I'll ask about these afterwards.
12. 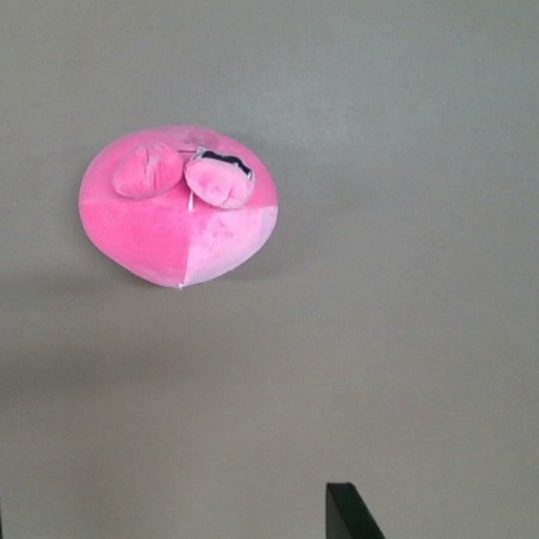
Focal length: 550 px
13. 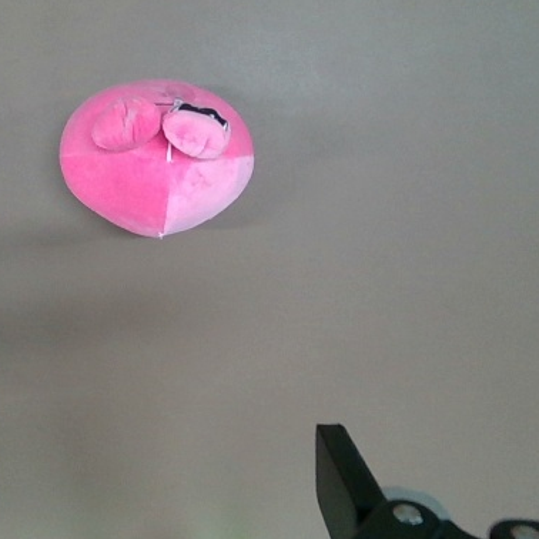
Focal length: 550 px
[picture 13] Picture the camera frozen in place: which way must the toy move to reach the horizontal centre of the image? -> Right.
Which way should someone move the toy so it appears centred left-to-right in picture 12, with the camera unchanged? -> Right.
